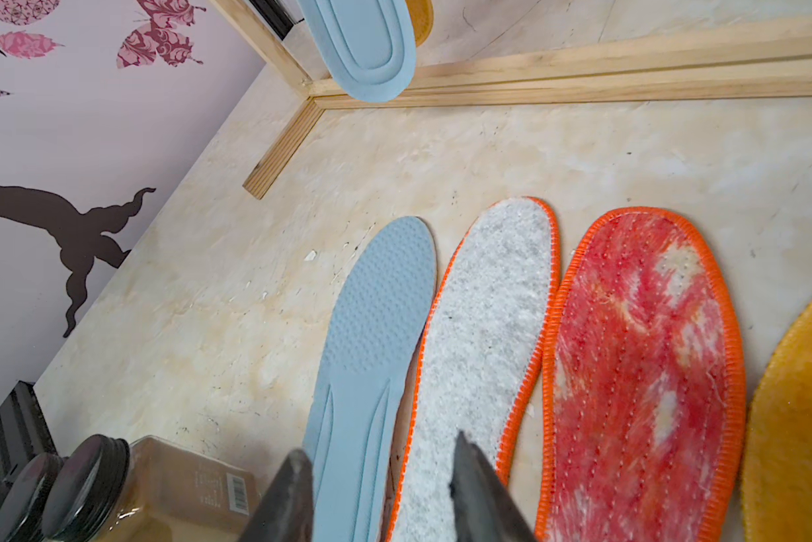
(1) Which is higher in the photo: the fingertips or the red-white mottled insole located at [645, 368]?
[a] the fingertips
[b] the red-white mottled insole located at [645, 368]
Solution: b
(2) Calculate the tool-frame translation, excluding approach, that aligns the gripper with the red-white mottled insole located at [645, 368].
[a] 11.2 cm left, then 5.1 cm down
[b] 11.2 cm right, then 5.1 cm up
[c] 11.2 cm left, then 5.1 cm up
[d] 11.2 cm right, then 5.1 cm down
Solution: d
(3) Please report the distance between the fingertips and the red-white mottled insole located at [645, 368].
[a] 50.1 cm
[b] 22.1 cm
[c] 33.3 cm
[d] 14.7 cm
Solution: d
